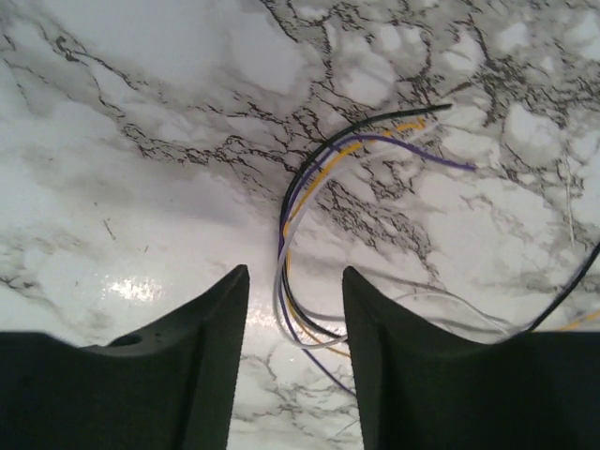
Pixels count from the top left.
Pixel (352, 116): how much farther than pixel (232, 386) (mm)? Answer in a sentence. My estimate is 42 millimeters.
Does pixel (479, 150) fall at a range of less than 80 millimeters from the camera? no
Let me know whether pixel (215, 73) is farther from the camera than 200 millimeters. no
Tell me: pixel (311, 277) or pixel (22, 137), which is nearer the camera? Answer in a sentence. Pixel (22, 137) sits closer.
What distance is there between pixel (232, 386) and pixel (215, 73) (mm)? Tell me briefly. Around 116 millimeters.
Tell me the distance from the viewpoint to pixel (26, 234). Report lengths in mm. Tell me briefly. Around 152 millimeters.
